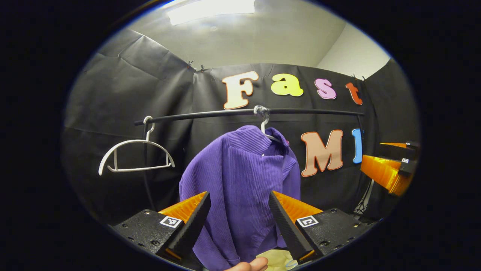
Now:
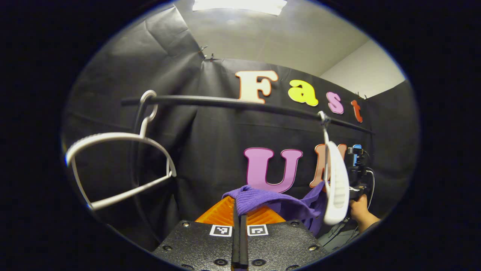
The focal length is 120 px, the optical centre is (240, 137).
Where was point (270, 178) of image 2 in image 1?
hidden
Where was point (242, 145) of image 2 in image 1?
hidden
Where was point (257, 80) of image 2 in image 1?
[241, 83]
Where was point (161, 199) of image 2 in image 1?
[172, 189]
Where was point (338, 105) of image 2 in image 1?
[329, 90]
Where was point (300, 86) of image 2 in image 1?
[282, 79]
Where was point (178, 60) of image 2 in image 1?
[170, 81]
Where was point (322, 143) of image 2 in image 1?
[309, 131]
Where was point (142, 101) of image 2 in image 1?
[144, 122]
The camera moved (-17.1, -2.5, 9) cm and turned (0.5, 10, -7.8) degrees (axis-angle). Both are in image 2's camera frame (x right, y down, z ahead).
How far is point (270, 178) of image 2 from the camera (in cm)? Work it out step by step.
Same point in image 1: hidden, so can't triangulate
Estimated depth: about 52.5 cm
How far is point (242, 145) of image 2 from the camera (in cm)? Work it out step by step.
Same point in image 1: hidden, so can't triangulate
Estimated depth: about 55.9 cm
